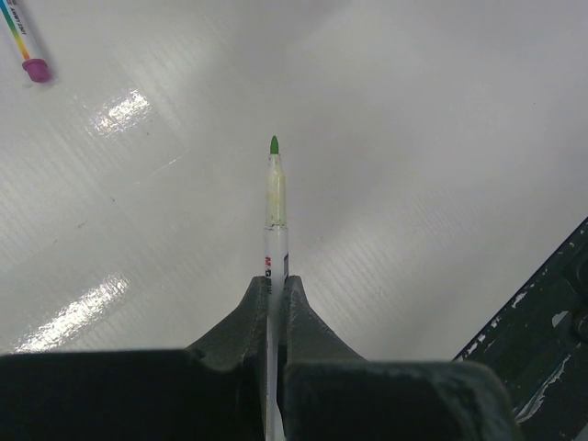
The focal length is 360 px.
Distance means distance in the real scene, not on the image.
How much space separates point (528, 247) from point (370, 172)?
14.1cm

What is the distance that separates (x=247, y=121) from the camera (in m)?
0.212

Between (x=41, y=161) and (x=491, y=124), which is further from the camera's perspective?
(x=491, y=124)

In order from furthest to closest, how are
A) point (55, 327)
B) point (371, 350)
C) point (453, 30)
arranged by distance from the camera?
point (453, 30) > point (371, 350) > point (55, 327)

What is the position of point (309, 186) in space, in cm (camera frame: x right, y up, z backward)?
(0.6, 2.3, -22.1)

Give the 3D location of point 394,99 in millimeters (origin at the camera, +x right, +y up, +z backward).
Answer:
(65, 84, -240)

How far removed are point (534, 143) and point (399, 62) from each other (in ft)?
0.416

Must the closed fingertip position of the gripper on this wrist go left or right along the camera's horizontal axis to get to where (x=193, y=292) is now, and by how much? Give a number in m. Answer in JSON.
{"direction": "left", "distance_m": 0.051}

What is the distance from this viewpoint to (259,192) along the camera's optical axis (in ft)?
0.697

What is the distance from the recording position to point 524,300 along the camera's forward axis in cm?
26.1

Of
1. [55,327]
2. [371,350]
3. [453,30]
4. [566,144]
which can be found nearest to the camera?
[55,327]

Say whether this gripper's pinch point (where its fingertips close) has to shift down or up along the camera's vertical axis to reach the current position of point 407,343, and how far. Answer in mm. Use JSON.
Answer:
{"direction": "down", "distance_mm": 54}

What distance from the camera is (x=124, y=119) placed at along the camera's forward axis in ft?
0.636

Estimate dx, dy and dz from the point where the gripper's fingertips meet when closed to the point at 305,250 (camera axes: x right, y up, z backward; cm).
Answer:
(1.2, 0.9, -7.1)

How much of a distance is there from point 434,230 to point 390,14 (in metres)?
0.151

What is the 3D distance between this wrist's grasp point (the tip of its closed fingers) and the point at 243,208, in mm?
74

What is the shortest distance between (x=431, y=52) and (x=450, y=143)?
0.066 metres

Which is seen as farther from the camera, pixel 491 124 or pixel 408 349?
pixel 491 124

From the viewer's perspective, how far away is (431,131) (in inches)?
9.73

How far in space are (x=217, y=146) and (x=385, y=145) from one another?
109mm

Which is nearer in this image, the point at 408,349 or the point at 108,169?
the point at 108,169

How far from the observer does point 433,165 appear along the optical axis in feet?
0.809

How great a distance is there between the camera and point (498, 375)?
0.817ft

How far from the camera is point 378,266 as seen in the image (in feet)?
0.761

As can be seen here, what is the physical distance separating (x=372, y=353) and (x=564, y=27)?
300 millimetres

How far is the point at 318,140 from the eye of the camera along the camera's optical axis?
224mm

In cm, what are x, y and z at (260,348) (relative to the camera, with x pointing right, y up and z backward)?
(-0.9, -2.8, -8.0)
